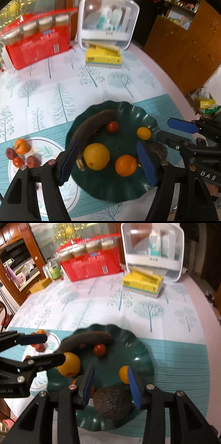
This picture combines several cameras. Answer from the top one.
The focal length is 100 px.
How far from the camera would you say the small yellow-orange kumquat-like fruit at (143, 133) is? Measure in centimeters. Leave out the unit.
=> 23.4
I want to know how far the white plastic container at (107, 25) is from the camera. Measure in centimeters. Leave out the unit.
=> 32.8
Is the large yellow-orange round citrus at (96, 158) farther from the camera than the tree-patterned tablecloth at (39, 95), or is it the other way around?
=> tree-patterned tablecloth
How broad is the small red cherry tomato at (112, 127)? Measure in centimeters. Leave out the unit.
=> 2.8
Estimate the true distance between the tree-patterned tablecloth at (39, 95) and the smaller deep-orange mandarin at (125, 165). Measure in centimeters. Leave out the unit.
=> 30.5
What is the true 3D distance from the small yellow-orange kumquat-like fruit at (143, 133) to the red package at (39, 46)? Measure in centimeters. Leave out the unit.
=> 48.2
